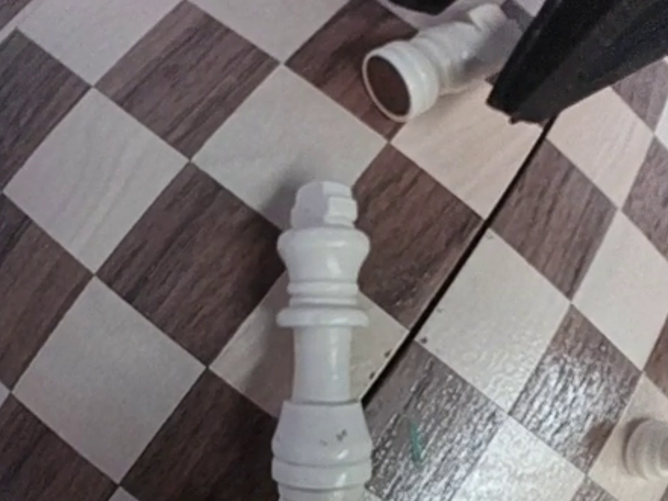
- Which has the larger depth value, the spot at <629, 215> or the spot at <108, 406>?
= spot at <629, 215>
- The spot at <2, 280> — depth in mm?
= 92
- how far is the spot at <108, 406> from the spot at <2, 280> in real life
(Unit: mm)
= 35
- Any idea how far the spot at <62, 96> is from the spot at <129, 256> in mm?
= 41
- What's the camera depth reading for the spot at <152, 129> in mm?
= 103
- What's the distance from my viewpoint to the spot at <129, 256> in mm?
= 98
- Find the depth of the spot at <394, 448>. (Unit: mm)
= 100
